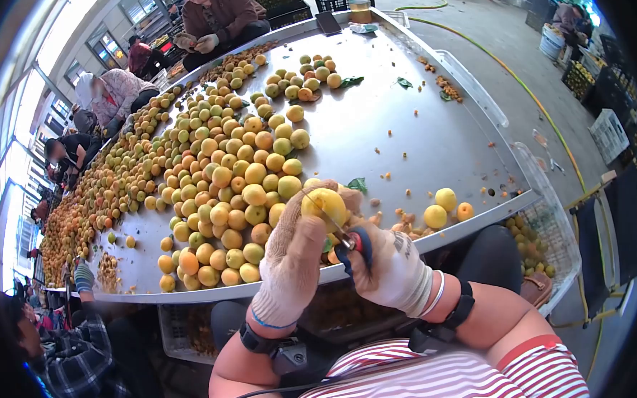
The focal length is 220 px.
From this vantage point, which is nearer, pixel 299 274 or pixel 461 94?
pixel 299 274

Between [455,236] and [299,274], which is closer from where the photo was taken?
[299,274]

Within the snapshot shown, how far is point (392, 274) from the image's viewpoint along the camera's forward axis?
20.6cm

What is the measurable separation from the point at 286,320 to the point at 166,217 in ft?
1.838

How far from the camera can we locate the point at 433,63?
0.505 m

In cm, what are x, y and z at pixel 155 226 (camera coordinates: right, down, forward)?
(-51.7, 8.9, 55.3)

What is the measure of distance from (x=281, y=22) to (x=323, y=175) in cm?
150.1

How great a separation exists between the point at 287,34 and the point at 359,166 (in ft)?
2.583

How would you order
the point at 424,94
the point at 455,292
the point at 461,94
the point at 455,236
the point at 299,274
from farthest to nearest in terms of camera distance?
1. the point at 424,94
2. the point at 461,94
3. the point at 455,236
4. the point at 455,292
5. the point at 299,274

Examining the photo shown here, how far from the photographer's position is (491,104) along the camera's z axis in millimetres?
570

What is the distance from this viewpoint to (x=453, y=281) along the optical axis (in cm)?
22.1

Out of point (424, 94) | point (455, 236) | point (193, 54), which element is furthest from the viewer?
point (193, 54)

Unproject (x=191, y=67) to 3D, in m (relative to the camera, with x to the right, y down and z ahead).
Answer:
(-0.663, -0.683, 0.853)

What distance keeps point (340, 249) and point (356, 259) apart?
0.019m

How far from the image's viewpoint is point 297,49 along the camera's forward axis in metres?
0.726

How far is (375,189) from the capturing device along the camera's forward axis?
436 mm

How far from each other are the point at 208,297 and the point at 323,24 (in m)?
1.010

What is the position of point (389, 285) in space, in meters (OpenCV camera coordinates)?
(0.074, 0.089, 0.207)

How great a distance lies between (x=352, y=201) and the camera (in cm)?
23.8

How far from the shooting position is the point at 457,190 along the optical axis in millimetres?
388

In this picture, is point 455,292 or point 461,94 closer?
point 455,292

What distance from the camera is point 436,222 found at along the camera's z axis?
35.4 centimetres

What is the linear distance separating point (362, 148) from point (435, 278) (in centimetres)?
33.6
